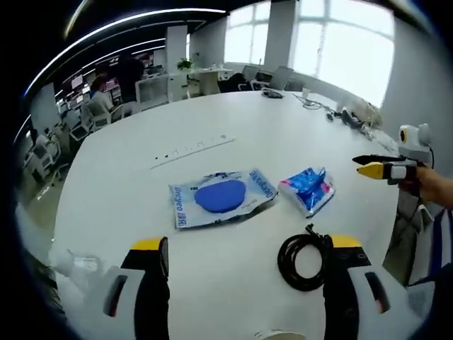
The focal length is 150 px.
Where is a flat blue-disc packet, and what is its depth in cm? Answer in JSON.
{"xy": [221, 197], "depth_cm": 30.3}
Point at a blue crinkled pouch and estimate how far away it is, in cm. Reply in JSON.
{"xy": [308, 189], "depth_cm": 31.0}
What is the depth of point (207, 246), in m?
0.238
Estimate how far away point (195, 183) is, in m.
0.330
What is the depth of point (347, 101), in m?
1.088
